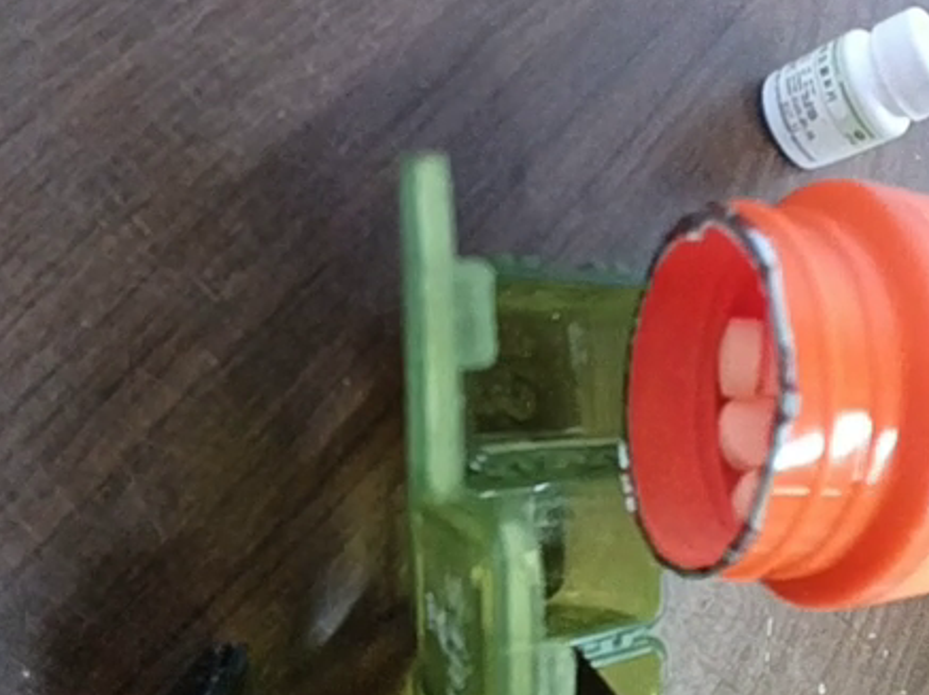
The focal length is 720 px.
1. Trimming the image from the top edge downward, which of the small white bottle at (849, 96) or the orange bottle at (898, 300) stays visible longer?
the orange bottle
2. Would an on-camera flash light the small white bottle at (849, 96) more strongly than the orange bottle at (898, 300)?
no
3. Would it be correct to say the orange bottle at (898, 300) sits farther from the lens than the small white bottle at (849, 96)?
no
4. To bring the orange bottle at (898, 300) to the middle of the view, should the viewport pan left or right?
right
5. If this image is rotated 90 degrees clockwise, would the orange bottle at (898, 300) end up above or below the gripper?
below
6. Suppose the left side of the image were blacked out. Would the small white bottle at (849, 96) be hidden?
no
